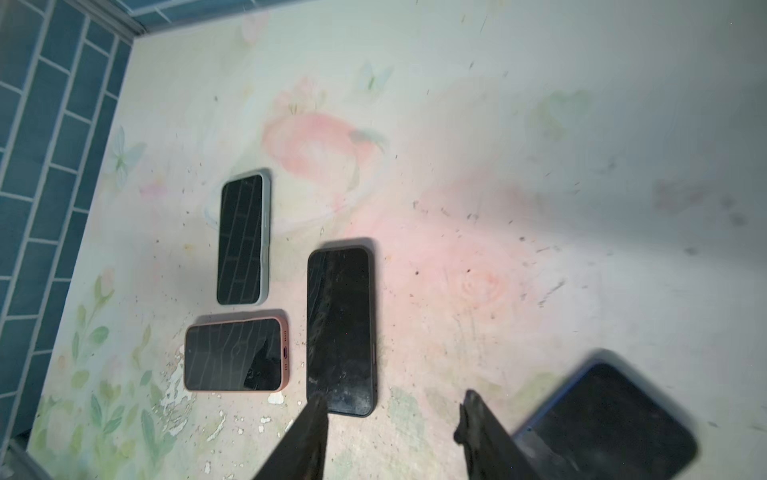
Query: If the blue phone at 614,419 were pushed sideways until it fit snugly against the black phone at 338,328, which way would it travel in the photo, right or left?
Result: left
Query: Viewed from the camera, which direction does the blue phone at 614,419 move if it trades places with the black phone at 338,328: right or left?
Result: left
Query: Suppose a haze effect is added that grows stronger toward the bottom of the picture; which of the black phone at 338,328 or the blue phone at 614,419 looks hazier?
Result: the blue phone
